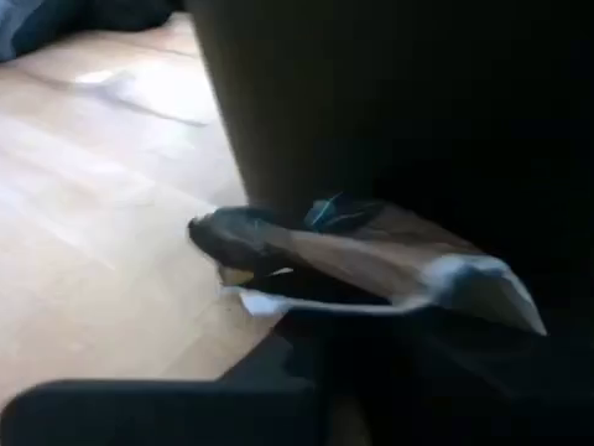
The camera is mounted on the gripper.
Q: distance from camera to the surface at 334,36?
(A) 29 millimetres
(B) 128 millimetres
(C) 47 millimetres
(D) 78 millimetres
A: D
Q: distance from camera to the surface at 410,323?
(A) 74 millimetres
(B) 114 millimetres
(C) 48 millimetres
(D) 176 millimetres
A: A
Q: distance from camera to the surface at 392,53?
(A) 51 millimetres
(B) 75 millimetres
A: B
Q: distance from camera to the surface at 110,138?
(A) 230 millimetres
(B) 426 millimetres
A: A
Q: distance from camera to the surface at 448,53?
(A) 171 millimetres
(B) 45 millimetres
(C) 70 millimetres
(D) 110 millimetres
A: C
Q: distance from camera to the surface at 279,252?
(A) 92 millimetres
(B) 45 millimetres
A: A
